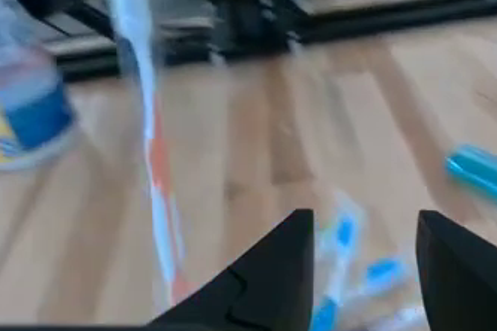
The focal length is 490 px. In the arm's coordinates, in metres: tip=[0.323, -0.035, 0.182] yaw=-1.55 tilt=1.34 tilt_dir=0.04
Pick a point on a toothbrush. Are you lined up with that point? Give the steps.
Toothbrush: pixel (129, 0)
Going straight down, the gripper lands: below the image
Gap right in the image ≈ -0.091 m
Gap up in the image ≈ 0.131 m
Image right, in the arm's axes = (cos(yaw), sin(yaw)) = (cos(-1.55), sin(-1.55)) = (0.021, -1.000)
Image up, in the arm's axes = (-sin(yaw), cos(yaw)) = (1.000, 0.021)
Move = gap right × image right + gap up × image up = -0.091 × (0.021, -1.000) + 0.131 × (1.000, 0.021) = (0.129, 0.094) m
Target = tip + move = (0.323, -0.035) + (0.129, 0.094) = (0.452, 0.059) m
Distance to move = √(0.129² + 0.094²) = 0.160 m
Lined up (within 0.02 m)? 0.160 ≥ 0.02, so no
